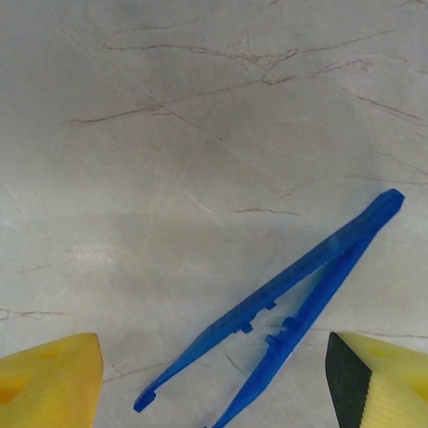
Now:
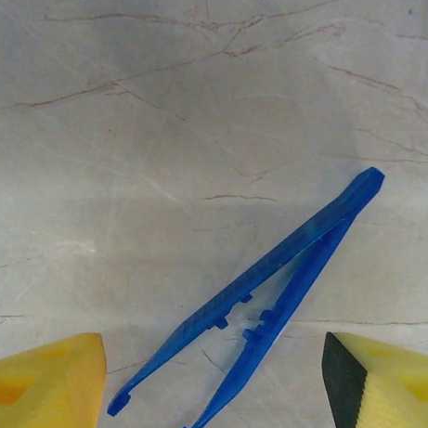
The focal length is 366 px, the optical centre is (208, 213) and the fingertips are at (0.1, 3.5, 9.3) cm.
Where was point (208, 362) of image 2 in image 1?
[231, 365]
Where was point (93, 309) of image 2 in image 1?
[126, 310]
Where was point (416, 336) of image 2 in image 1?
out of view
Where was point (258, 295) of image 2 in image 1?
[282, 303]
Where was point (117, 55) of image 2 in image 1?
[165, 80]
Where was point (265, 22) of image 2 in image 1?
[300, 56]
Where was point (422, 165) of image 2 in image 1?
out of view
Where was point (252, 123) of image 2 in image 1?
[284, 144]
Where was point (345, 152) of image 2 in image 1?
[368, 174]
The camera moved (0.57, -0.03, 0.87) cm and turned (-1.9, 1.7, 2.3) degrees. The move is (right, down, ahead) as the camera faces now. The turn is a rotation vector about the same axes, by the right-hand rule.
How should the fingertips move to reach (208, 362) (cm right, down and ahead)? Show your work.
In image 1: (231, 365)
Lens distortion: small
Without the rotation = (231, 365) rotated by (1.9, -1.7, -2.3) degrees = (226, 350)
Shift in x = 226 - 208 = 18 px
Pixels from centre = 226 - 208 = 18 px
Depth = (focal length * move right - pixels from centre * move ahead) / shift = (366 * 0.57 - 18 * 0.87) / 18 = (208.62 - 15.66) / 18 = 192.96 / 18 = 10.7 cm
Right of the camera = (x - centre x) * depth / focal length = (208 - 208) * 10.7 / 366 = 0.0 cm
Down from the camera = (y - centre y) * depth / focal length = (362 - 213) * 10.7 / 366 = 4.4 cm
From the fingertips = (right, down, depth) - fingertips = (0.0, 4.4, 10.7) - (0.1, 3.5, 9.3) = (-0.1, 0.9, 1.4) cm
Is that point where the fingertips would close? maybe
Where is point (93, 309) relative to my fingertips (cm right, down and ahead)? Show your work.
In image 1: (126, 310)
Lens distortion: small
Without the rotation = (126, 310) rotated by (1.9, -1.7, -2.3) degrees = (119, 301)
Shift in x = 119 - 93 = 26 px
Pixels from centre = 119 - 208 = -89 px
Depth = (focal length * move right - pixels from centre * move ahead) / shift = (366 * 0.57 - (-89) * 0.87) / 26 = (208.62 - (-77.43)) / 26 = 286.05 / 26 = 11.0 cm
Right of the camera = (x - centre x) * depth / focal length = (93 - 208) * 11.0 / 366 = -3.5 cm
Down from the camera = (y - centre y) * depth / focal length = (309 - 213) * 11.0 / 366 = 2.9 cm
From the fingertips = (right, down, depth) - fingertips = (-3.5, 2.9, 11.0) - (0.1, 3.5, 9.3) = (-3.6, -0.6, 1.7) cm
Is that point where the fingertips would close? no
